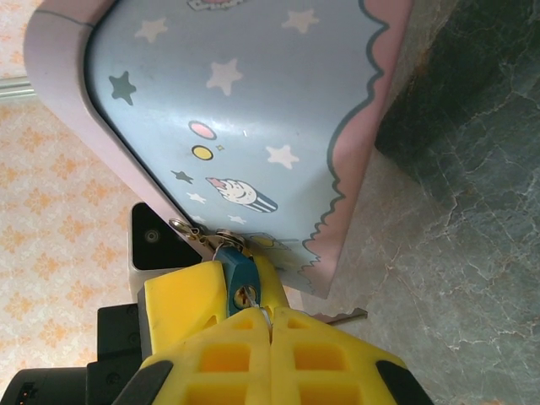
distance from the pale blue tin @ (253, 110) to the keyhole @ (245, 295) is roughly 7 cm
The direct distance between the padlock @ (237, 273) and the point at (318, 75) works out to 7 cm.
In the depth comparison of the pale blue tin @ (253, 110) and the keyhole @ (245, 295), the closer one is the pale blue tin.
